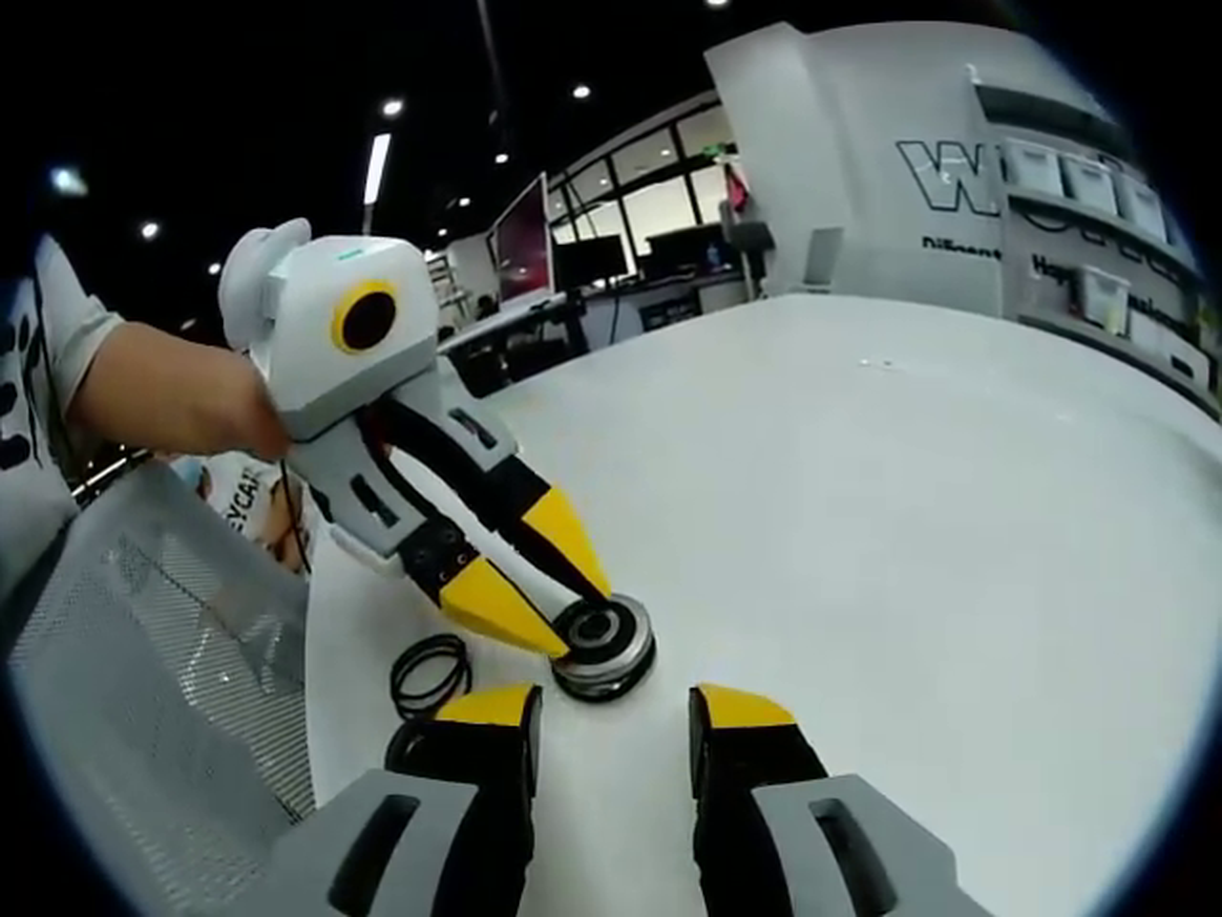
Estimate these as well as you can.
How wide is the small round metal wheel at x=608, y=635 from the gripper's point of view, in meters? approx. 0.033 m
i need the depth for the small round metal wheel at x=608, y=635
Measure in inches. approx. 5.6 in
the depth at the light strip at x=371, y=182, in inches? approx. 84.4 in
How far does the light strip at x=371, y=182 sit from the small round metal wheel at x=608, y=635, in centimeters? approx. 378.3 cm
